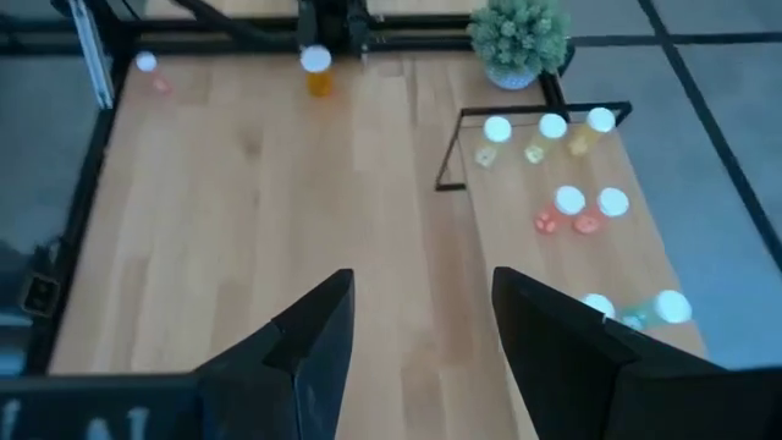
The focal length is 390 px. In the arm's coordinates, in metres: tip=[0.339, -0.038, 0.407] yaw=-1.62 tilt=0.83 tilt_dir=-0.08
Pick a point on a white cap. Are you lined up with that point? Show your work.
White cap: at (612, 199)
Spot straight below the gripper: (385, 384)
Gap right in the picture ~ 0.205 m
Gap up in the picture ~ 0.147 m
Picture right, in the arm's axes = (cos(yaw), sin(yaw)) = (cos(-1.62), sin(-1.62)) = (-0.049, -0.999)
Picture up, in the arm's axes = (-sin(yaw), cos(yaw)) = (0.999, -0.049)
Move = gap right * picture right + gap up * picture up = 0.205 * (-0.049, -0.999) + 0.147 * (0.999, -0.049) = (0.137, -0.212) m
Target = tip + move = (0.339, -0.038) + (0.137, -0.212) = (0.476, -0.250) m
Length of the move = sqrt(0.137**2 + (-0.212)**2) = 0.252 m
Lined up (within 0.02 m)? 0.252 >= 0.02, so no
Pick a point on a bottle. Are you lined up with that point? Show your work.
Bottle: at (552, 126)
Spot straight below the gripper: (385, 384)
Gap right in the picture ~ 0.163 m
Gap up in the picture ~ 0.231 m
Picture right, in the arm's axes = (cos(yaw), sin(yaw)) = (cos(-1.62), sin(-1.62)) = (-0.049, -0.999)
Picture up, in the arm's axes = (-sin(yaw), cos(yaw)) = (0.999, -0.049)
Move = gap right * picture right + gap up * picture up = 0.163 * (-0.049, -0.999) + 0.231 * (0.999, -0.049) = (0.223, -0.174) m
Target = tip + move = (0.339, -0.038) + (0.223, -0.174) = (0.562, -0.212) m
Length of the move = sqrt(0.223**2 + (-0.174)**2) = 0.283 m
Lined up (within 0.02 m)? 0.283 >= 0.02, so no
